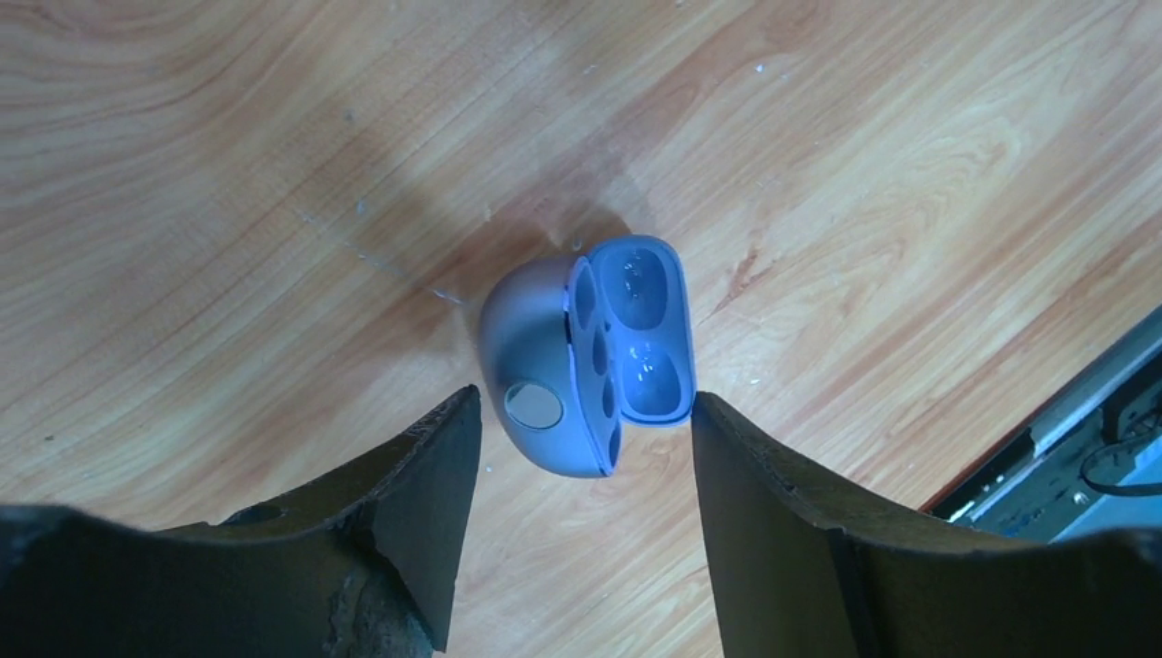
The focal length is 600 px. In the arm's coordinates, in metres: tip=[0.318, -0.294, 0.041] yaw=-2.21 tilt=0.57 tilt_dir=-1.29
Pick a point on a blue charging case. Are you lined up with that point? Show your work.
Blue charging case: at (587, 346)
Where the gripper would land: (586, 403)
Offset right in the image ≈ -0.001 m
Offset up in the image ≈ 0.018 m
Image right, in the arm's axes = (cos(yaw), sin(yaw)) = (cos(-2.21), sin(-2.21)) = (-0.597, -0.803)
Image up, in the arm's axes = (-sin(yaw), cos(yaw)) = (0.803, -0.597)
Move = offset right · image right + offset up · image up = -0.001 · (-0.597, -0.803) + 0.018 · (0.803, -0.597) = (0.015, -0.010) m
Goal = tip + move = (0.318, -0.294) + (0.015, -0.010) = (0.333, -0.304) m
Length of the move = √(0.015² + (-0.010)²) = 0.018 m
Lined up (within 0.02 m)? 0.018 < 0.02, so yes
